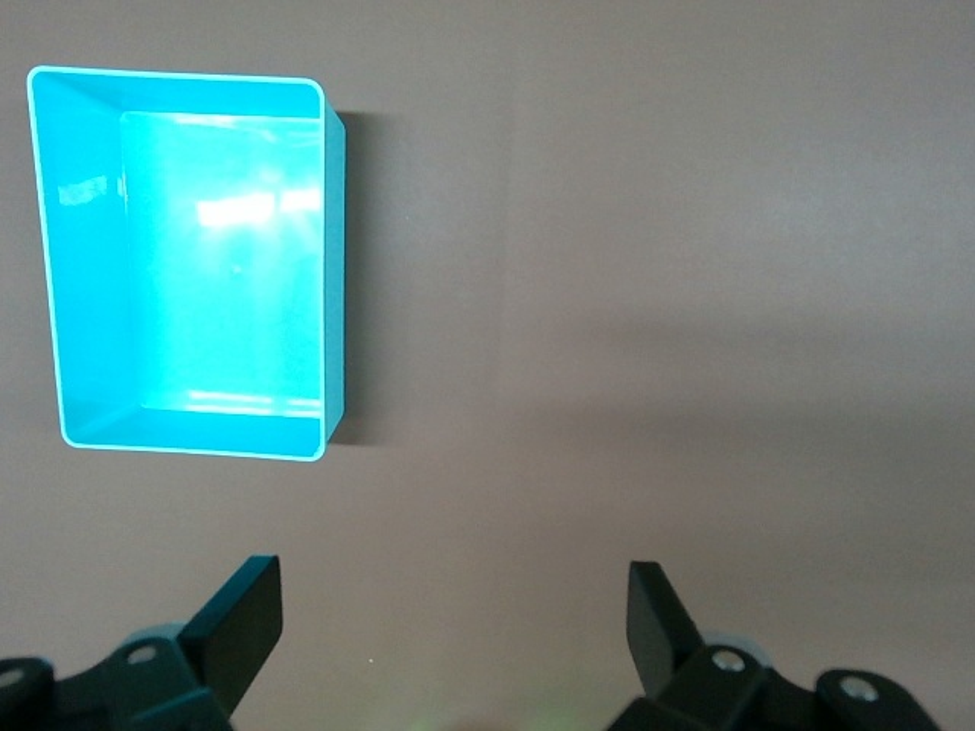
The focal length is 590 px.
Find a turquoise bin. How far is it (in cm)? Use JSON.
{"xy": [191, 189], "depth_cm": 58.4}
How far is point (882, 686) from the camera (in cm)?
9.5
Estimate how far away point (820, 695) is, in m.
0.10
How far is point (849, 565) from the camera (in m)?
0.65
